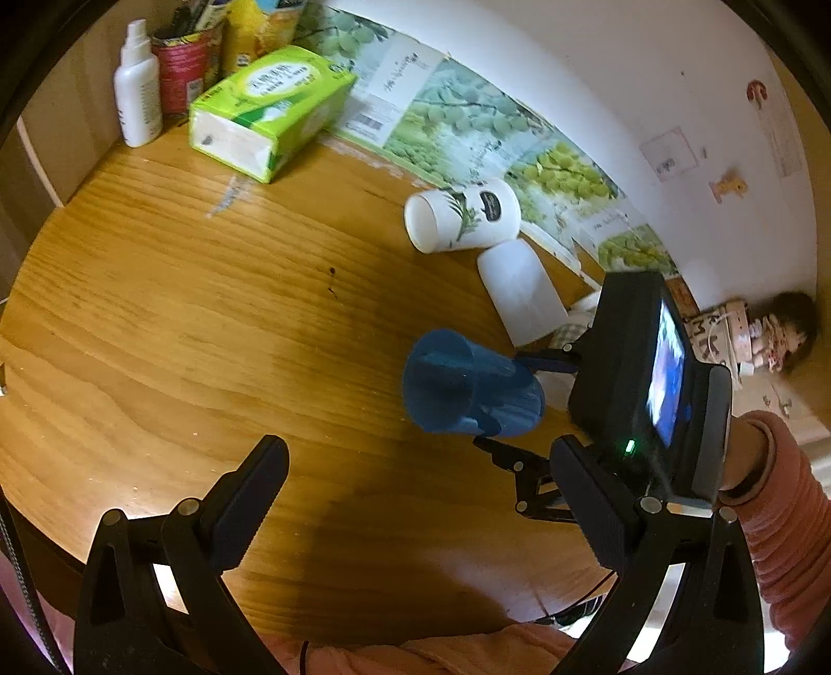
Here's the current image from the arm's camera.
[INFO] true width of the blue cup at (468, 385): 6.0 centimetres
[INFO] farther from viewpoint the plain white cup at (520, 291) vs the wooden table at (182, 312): the plain white cup
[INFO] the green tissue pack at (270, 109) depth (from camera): 16.6 centimetres
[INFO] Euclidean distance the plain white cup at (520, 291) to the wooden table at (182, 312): 26.5 centimetres
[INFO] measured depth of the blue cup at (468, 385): 20.0 centimetres
